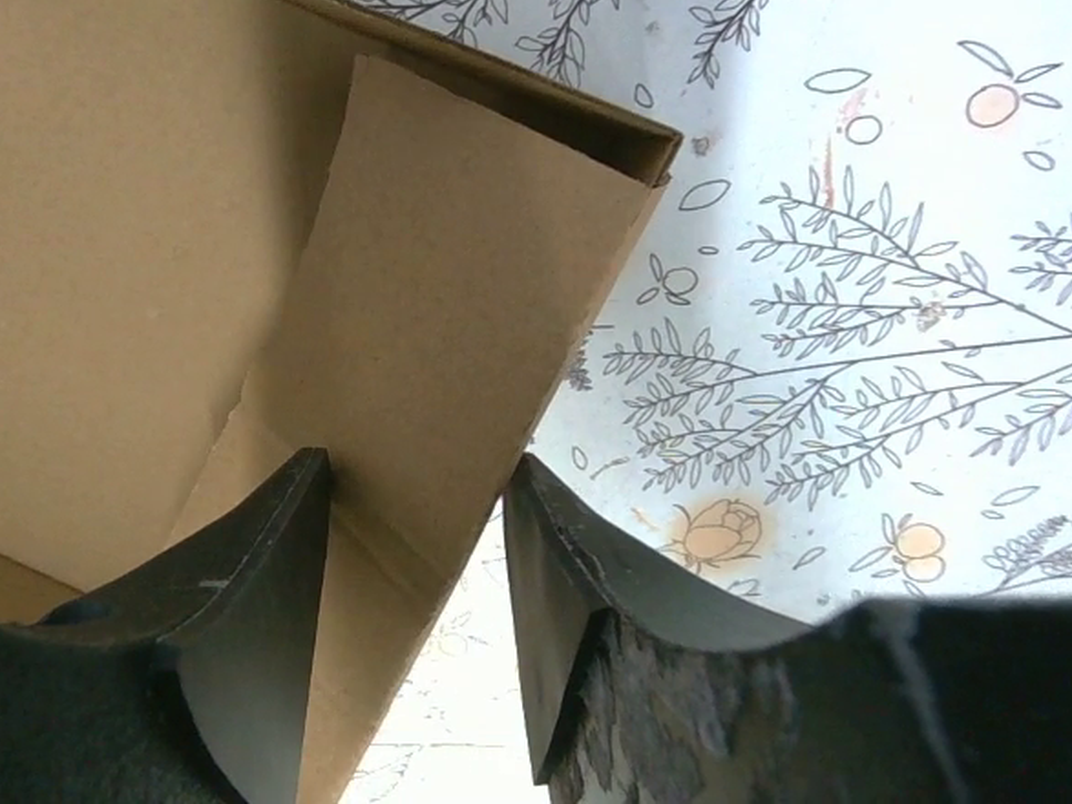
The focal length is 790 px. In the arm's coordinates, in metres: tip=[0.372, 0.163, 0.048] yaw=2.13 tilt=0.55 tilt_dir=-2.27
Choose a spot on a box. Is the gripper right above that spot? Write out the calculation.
Box: pixel (108, 223)
Spot straight below the gripper: (416, 471)
Gap right in the picture ≈ -0.084 m
Gap up in the picture ≈ 0.039 m
Picture right, in the arm's axes = (cos(yaw), sin(yaw)) = (cos(2.13), sin(2.13)) = (-0.531, 0.848)
Picture up, in the arm's axes = (-sin(yaw), cos(yaw)) = (-0.848, -0.531)
Move = gap right · picture right + gap up · picture up = -0.084 · (-0.531, 0.848) + 0.039 · (-0.848, -0.531) = (0.012, -0.092) m
Target = tip + move = (0.372, 0.163) + (0.012, -0.092) = (0.384, 0.071) m
Length of the move = √(0.012² + (-0.092)²) = 0.093 m
Lined up (within 0.02 m)? 0.093 ≥ 0.02, so no
